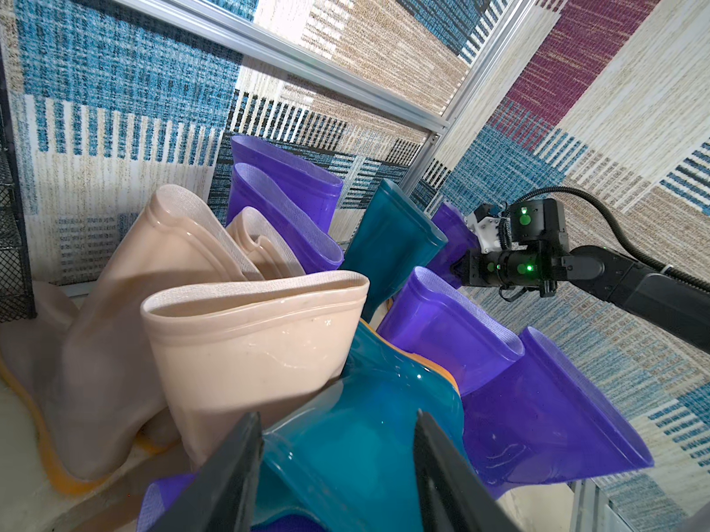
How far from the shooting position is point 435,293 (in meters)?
0.371

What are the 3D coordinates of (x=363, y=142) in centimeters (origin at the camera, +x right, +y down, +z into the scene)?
(1.6, -26.2, 66.6)

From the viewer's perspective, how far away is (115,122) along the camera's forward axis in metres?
0.339

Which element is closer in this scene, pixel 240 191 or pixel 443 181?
pixel 240 191

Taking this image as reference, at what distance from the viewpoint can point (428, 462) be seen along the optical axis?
82 millimetres

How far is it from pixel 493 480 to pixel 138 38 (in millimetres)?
707

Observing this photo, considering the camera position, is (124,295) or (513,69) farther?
(513,69)

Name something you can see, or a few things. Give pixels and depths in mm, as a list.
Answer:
- dark teal boot (342, 461): 180 mm
- upright beige boot (250, 341): 199 mm

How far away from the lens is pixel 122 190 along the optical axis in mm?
395

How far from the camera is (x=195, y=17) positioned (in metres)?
0.300

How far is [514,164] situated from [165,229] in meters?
0.749

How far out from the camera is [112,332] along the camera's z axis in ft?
0.828

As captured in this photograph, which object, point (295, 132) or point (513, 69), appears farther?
point (513, 69)

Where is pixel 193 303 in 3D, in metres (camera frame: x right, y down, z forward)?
(-0.106, 0.023, 0.190)

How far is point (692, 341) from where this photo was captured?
0.378 meters

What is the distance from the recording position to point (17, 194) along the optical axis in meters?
0.303

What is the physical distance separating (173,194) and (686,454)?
37.82 inches

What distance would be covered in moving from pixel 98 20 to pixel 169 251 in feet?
0.759
